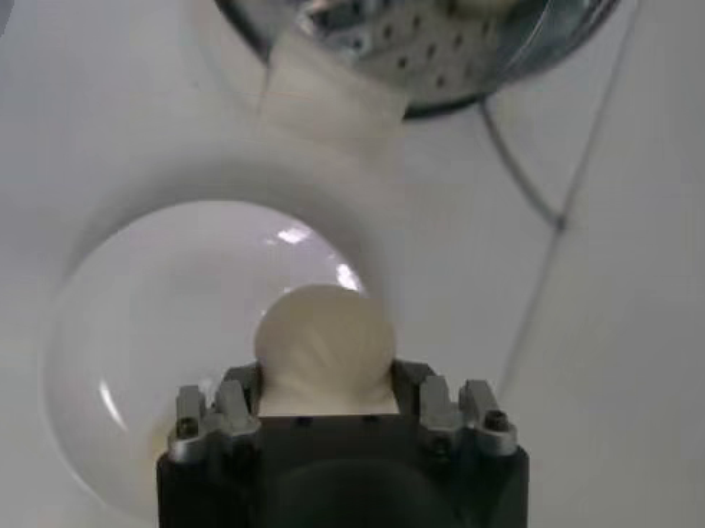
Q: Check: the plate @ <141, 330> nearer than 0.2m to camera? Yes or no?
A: No
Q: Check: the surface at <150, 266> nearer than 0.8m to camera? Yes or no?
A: Yes
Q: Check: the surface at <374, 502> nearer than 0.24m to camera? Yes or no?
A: Yes
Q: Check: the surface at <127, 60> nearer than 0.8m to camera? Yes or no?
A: Yes
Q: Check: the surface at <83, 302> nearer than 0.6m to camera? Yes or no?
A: Yes
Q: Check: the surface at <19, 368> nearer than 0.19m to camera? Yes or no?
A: No
